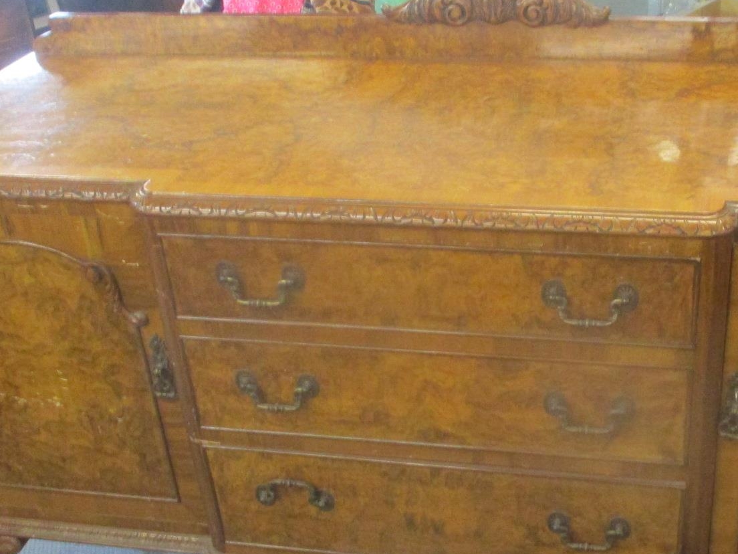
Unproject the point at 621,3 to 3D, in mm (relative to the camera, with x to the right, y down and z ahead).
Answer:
(528, -572, 2231)

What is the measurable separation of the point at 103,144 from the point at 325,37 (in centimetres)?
40

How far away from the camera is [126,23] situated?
1.72m

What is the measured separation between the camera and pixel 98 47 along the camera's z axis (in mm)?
1741

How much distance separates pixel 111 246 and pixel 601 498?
68 cm

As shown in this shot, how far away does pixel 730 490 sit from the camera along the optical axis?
4.12 ft

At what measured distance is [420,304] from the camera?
1.25 metres

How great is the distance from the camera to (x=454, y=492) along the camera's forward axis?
4.49 feet

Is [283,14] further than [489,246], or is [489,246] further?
[283,14]

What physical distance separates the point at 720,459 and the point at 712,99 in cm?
48

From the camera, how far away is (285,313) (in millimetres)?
1302

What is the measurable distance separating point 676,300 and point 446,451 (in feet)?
1.21

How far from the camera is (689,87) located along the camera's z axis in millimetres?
1429

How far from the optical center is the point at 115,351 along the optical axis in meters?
1.42

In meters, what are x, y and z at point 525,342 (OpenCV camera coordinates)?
(0.18, 0.08, 1.23)

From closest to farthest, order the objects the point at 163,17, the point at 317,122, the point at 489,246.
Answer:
the point at 489,246
the point at 317,122
the point at 163,17

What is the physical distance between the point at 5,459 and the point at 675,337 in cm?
96

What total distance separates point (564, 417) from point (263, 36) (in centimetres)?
78

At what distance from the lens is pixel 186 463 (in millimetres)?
1482

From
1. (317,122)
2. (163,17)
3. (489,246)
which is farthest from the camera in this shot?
(163,17)

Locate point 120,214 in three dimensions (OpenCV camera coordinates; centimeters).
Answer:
(-29, -7, 131)

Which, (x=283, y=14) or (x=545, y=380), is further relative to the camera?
(x=283, y=14)

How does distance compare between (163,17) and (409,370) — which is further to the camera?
(163,17)
